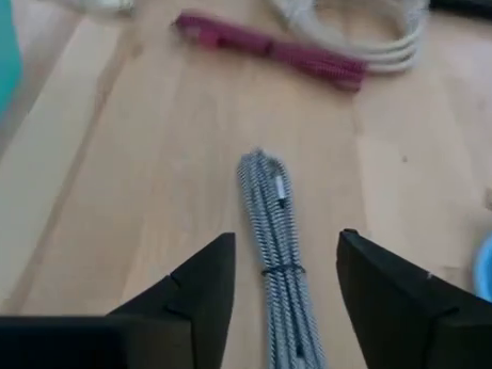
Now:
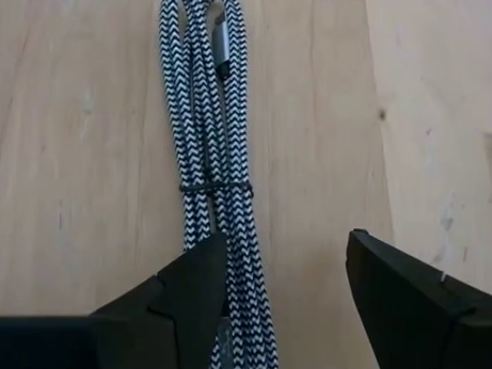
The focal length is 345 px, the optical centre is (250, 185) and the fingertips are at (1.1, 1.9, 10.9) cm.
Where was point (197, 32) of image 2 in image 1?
[265, 177]
